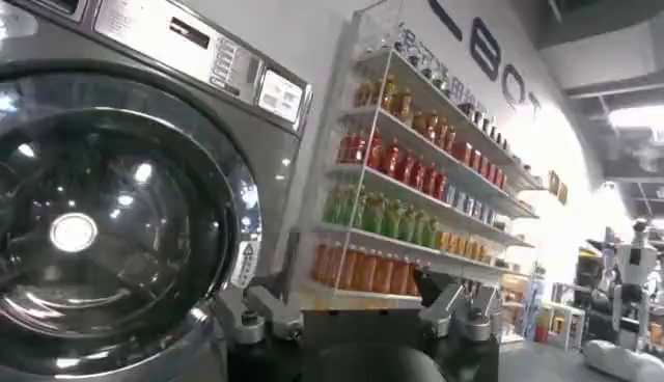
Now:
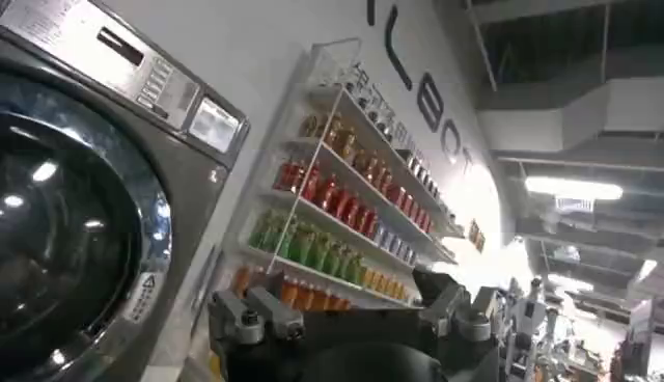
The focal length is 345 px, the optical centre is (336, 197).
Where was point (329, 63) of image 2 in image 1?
[373, 27]
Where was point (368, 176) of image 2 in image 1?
[431, 137]
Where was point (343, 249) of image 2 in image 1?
[416, 215]
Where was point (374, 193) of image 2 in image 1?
[439, 153]
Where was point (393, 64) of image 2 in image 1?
[439, 16]
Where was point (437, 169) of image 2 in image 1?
[503, 120]
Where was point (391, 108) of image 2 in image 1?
[443, 64]
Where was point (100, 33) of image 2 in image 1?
[171, 24]
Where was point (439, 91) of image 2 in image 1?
[493, 36]
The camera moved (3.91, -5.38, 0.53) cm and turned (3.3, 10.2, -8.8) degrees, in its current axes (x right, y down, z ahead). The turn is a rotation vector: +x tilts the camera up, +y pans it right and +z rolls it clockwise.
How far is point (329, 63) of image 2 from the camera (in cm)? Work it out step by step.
In image 1: (373, 27)
Lens distortion: small
With the camera's turn undone = (373, 27) rotated by (-3.3, -10.2, 8.8) degrees = (335, 55)
Disparity in y = 55 - 63 = -8 px, too small to triangulate
Depth ≈ 220.8 cm
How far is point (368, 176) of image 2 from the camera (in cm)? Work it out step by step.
In image 1: (431, 137)
Lens distortion: small
With the camera's turn undone = (431, 137) rotated by (-3.3, -10.2, 8.8) degrees = (373, 169)
Disparity in y = 169 - 176 = -7 px, too small to triangulate
Depth ≈ 238.0 cm
